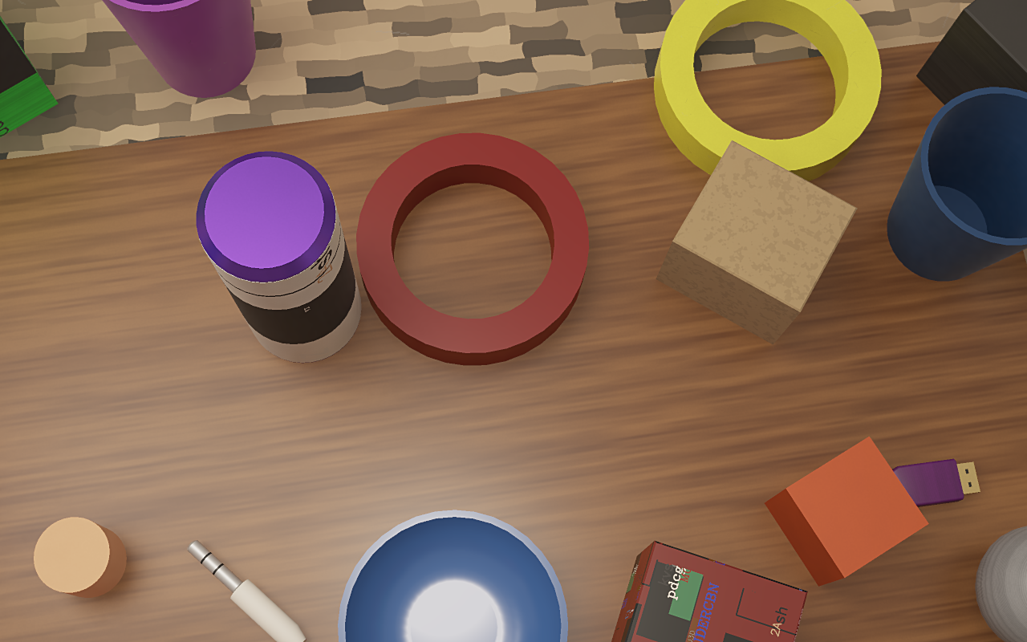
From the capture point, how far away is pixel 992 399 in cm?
63.6

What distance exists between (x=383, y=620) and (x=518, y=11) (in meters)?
0.310

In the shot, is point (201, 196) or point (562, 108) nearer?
point (201, 196)

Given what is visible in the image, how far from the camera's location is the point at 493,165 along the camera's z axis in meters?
0.634

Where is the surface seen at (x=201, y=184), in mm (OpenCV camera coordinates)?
(-152, -67, 653)

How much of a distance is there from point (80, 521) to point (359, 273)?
17.0 cm

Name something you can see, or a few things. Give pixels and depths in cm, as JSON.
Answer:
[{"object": "cup", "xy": [968, 184], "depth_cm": 65.3}, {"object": "plug", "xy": [250, 599], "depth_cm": 58.9}]

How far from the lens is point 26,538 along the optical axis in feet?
1.983

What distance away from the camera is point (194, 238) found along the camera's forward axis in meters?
0.645

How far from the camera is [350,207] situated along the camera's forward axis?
652 mm

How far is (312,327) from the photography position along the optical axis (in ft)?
1.884

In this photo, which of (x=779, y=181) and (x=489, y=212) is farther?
(x=489, y=212)

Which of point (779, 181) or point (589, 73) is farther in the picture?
point (589, 73)

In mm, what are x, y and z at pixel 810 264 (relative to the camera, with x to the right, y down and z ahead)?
(131, -25, 591)

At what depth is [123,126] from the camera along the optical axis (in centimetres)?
66.0

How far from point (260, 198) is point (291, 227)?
17 mm

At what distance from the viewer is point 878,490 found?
0.577m

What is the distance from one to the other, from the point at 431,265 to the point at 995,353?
0.273 metres
